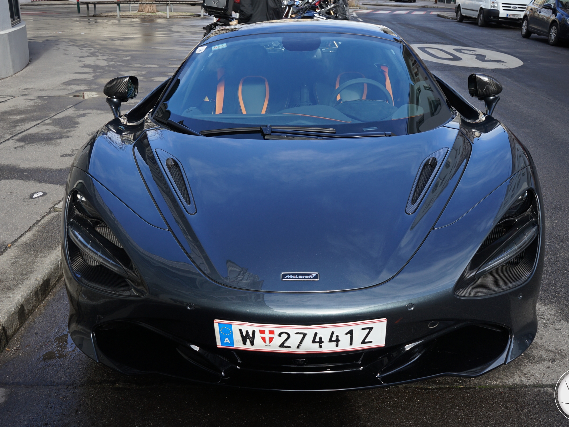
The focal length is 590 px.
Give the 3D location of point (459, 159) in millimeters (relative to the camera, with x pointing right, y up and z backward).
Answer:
(750, 231, -2485)

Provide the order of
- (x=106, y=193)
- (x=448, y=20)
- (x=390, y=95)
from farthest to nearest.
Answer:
(x=448, y=20) → (x=390, y=95) → (x=106, y=193)

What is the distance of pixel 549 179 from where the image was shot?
4.99 metres

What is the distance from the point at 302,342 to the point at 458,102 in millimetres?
1985

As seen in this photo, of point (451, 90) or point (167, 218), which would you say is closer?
point (167, 218)

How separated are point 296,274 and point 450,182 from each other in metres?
0.79

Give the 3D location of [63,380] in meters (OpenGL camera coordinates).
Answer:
(-0.92, -0.70, -2.51)

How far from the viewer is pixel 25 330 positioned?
294cm

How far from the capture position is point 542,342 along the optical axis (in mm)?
2661

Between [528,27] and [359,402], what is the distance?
58.5 feet

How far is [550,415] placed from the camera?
2168 millimetres

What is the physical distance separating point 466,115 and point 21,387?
2.50m

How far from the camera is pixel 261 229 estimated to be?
2085 mm

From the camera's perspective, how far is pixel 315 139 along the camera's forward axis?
2682 millimetres

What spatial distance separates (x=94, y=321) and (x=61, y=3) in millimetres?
38654

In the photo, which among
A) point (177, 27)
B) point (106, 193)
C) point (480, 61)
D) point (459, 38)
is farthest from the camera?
point (177, 27)

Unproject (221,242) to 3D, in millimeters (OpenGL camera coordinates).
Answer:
(-216, -101, -2048)

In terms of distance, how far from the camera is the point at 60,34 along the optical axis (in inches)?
678

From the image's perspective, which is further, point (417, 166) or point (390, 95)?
point (390, 95)

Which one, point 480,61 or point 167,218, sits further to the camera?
point 480,61

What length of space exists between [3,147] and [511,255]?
524 centimetres

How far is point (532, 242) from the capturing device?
2.14 m

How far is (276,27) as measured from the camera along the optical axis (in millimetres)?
3610
